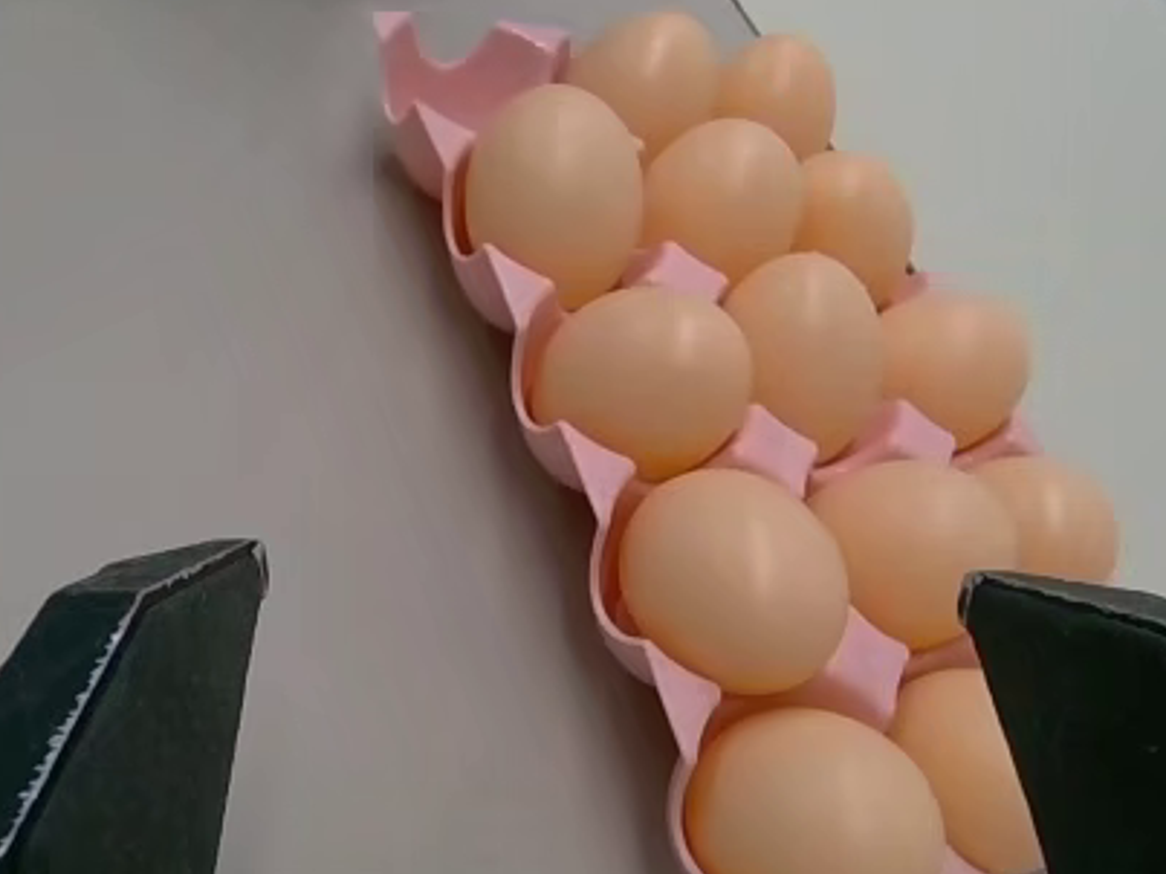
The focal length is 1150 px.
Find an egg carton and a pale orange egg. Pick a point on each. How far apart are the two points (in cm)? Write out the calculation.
Egg carton: at (574, 461), depth ≈ 21.2 cm
Pale orange egg: at (554, 172), depth ≈ 23.8 cm
Difference in the image plane ≈ 6.2 cm
Depth difference = 23.8 − 21.2 = 2.6 cm
Total distance = √(difference in the image plane² + depth difference²) = √(6.2² + 2.6²) = 6.7 cm
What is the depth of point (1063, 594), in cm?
8.8
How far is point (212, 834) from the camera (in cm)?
8.9
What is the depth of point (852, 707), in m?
0.21
